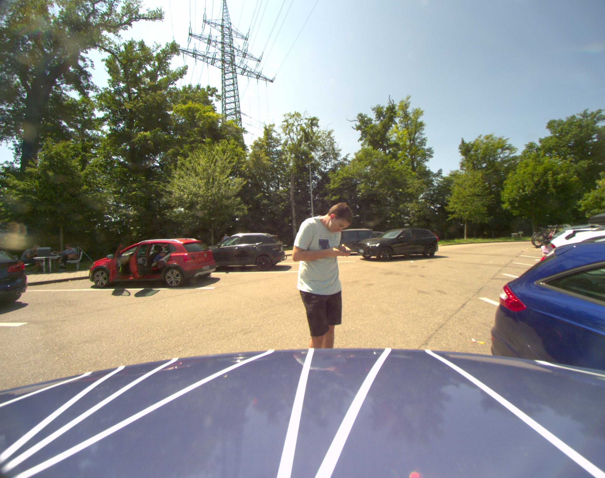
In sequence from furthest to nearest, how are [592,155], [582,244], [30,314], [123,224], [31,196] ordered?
[592,155] > [123,224] > [31,196] > [30,314] > [582,244]

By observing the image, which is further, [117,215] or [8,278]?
[117,215]

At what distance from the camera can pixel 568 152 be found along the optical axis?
141ft

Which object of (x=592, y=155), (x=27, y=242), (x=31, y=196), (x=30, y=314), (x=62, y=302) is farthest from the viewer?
(x=592, y=155)

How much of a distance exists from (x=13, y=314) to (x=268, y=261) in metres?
6.70

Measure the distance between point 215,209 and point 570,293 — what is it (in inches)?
656

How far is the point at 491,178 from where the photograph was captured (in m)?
39.1

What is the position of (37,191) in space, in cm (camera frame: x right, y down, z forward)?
(-1327, -239, 1196)

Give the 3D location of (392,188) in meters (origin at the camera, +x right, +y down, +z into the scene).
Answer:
(12.02, -6.72, 29.61)

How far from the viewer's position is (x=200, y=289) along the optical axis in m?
7.28

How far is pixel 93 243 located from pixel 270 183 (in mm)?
16850

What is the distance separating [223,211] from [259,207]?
743cm

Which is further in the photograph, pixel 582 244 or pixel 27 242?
pixel 27 242

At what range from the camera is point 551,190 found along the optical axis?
21.9 m

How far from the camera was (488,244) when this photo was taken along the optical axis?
2072 cm

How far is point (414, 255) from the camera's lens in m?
11.8

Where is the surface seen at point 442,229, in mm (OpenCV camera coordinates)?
(21173, -1408, 33307)

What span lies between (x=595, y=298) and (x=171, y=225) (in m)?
23.9

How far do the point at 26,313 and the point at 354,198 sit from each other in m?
25.7

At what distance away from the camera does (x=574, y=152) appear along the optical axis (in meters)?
43.2

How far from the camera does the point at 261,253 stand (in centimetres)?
961

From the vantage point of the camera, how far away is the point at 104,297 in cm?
691

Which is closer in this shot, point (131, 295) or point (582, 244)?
point (582, 244)
